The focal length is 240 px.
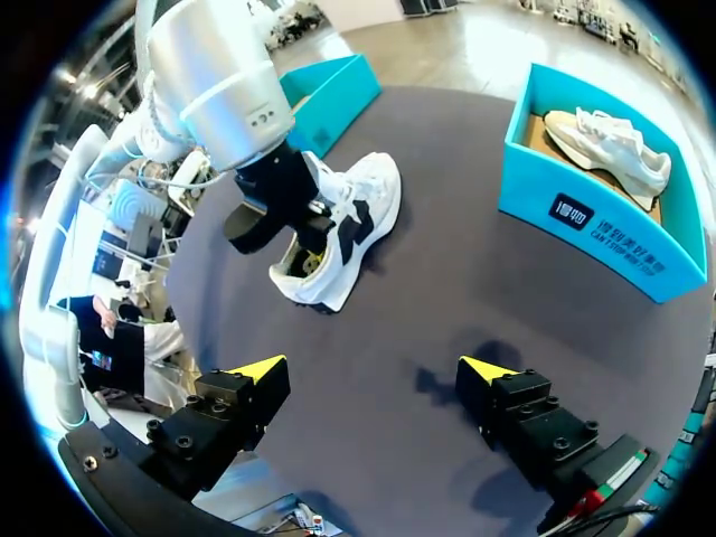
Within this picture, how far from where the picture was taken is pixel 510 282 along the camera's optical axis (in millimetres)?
290

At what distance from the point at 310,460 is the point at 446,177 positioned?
0.56 m

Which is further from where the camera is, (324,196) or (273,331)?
(273,331)

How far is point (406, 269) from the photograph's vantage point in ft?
1.16

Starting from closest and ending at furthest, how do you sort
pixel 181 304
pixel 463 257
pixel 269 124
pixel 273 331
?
pixel 269 124, pixel 463 257, pixel 273 331, pixel 181 304

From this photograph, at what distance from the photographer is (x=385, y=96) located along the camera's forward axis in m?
0.51

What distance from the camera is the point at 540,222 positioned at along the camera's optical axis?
27.5 cm

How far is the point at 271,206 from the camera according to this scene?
21.0 centimetres

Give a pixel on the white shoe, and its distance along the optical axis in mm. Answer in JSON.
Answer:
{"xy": [350, 231], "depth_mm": 325}

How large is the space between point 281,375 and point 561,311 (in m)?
0.34

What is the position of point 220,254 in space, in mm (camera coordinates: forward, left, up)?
(561, 431, 58)

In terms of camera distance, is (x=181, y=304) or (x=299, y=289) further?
(x=181, y=304)

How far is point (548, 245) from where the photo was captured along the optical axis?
0.28 metres

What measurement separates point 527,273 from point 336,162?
442 mm

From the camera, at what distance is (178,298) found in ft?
2.04

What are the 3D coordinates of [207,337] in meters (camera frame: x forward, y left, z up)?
(0.494, 0.440, -0.164)

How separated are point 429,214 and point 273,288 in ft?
1.07

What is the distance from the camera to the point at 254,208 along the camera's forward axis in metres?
0.22
